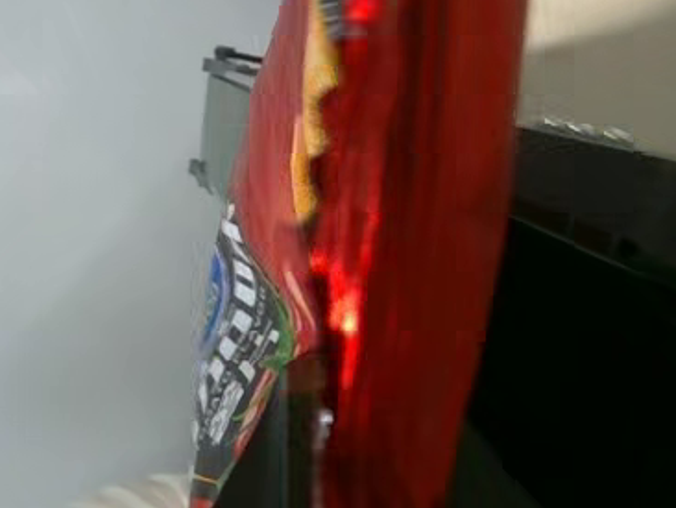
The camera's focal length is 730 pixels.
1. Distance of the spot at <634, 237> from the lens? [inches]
4.1
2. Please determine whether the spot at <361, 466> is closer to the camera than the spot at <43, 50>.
Yep
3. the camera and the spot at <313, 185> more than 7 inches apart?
Nope
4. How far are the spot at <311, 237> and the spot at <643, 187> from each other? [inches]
2.2
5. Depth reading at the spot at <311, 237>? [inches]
2.9
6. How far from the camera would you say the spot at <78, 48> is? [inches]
32.5
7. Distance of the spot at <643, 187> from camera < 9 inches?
Yep
